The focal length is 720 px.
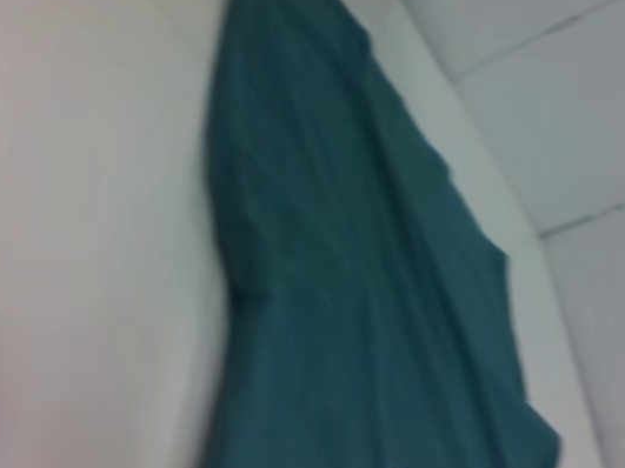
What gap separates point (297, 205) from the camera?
0.425 m

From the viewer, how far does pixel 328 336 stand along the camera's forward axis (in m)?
0.394

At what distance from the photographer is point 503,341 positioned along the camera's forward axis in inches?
29.00

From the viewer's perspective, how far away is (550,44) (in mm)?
1005

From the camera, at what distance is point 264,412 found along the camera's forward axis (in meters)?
0.302

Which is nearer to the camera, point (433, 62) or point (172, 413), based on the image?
point (172, 413)

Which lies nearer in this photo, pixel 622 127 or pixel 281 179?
pixel 281 179

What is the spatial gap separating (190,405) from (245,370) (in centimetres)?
3.2

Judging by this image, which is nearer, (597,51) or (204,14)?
(204,14)

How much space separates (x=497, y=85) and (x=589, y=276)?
1.181 ft

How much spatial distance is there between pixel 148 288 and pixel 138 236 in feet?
0.072

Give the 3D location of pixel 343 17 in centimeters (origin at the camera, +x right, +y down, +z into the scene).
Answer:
(2.8, -19.6, 65.1)

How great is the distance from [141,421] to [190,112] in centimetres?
16.8

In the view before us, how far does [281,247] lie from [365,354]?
0.304ft

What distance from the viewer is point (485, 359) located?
62.8cm

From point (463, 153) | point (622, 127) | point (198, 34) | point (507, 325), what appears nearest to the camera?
point (198, 34)

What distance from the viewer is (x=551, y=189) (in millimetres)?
1193

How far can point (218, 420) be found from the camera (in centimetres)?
28.3

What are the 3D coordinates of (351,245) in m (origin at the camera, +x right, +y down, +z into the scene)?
(0.026, 0.007, 0.478)

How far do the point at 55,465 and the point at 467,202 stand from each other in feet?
2.308

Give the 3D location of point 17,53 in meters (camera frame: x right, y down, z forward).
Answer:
(-0.108, -0.066, 0.264)

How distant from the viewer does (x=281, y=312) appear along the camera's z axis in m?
0.349

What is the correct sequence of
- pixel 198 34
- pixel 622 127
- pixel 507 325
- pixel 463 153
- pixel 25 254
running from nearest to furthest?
pixel 25 254
pixel 198 34
pixel 507 325
pixel 463 153
pixel 622 127
